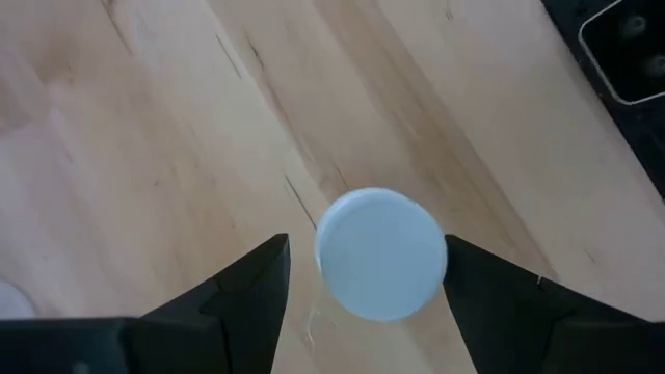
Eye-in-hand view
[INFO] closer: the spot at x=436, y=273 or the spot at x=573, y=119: spot at x=436, y=273
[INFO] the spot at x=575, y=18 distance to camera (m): 0.16
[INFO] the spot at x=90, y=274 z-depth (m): 0.16
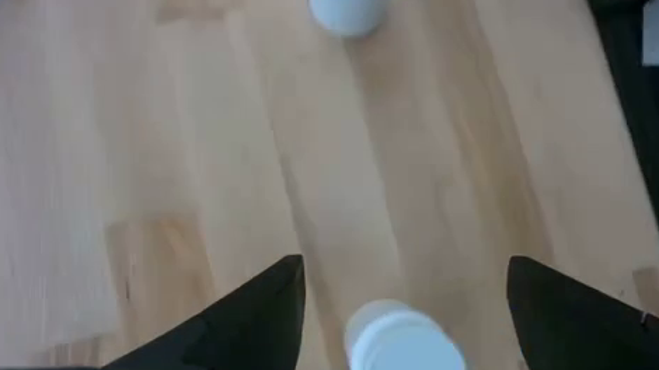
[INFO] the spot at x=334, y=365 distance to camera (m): 0.24
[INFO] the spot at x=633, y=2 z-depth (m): 0.26
